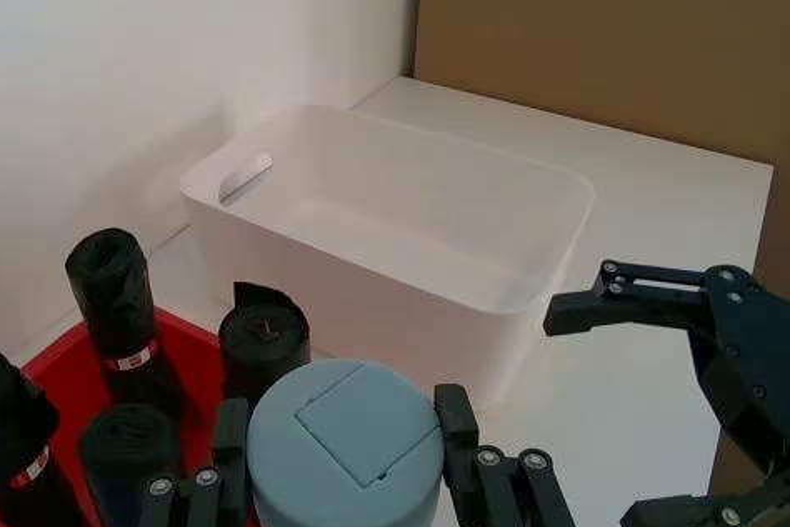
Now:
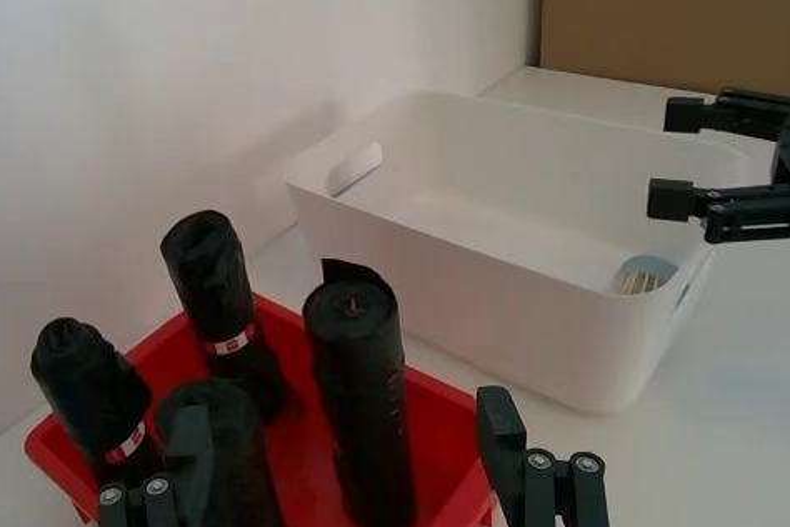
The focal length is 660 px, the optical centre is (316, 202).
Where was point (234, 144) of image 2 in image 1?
[126, 150]
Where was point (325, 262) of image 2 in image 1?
[237, 285]
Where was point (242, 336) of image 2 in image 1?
[145, 351]
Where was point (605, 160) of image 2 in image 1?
[478, 178]
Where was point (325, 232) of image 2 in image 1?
[221, 243]
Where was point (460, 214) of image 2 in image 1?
[345, 222]
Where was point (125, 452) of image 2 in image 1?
[30, 476]
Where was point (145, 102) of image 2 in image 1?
[37, 108]
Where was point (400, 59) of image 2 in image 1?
[288, 68]
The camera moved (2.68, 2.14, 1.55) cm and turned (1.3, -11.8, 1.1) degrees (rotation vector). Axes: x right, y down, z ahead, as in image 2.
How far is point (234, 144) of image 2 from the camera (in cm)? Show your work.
Same point in image 1: (126, 150)
Lens distortion: small
With the camera's turn undone = (126, 150) rotated by (-1.3, 11.8, -1.1) degrees = (266, 169)
Shift in x = 266 − 234 = 32 px
Pixels from centre = 266 − 316 = -50 px
Depth = (focal length × move right − pixels from centre × move ahead) ÷ shift = (660 × 2.68 − (-50) × 1.55) ÷ 32 = (1768.8 − (-77.5)) ÷ 32 = 1846.3 ÷ 32 = 57.7 cm
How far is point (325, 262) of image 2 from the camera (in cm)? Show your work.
Same point in image 1: (237, 285)
Lens distortion: small
With the camera's turn undone = (237, 285) rotated by (-1.3, 11.8, -1.1) degrees = (375, 300)
Shift in x = 375 − 325 = 50 px
Pixels from centre = 375 − 316 = 59 px
Depth = (focal length × move right − pixels from centre × move ahead) ÷ shift = (660 × 2.68 − 59 × 1.55) ÷ 50 = (1768.8 − 91.45) ÷ 50 = 1677.35 ÷ 50 = 33.5 cm
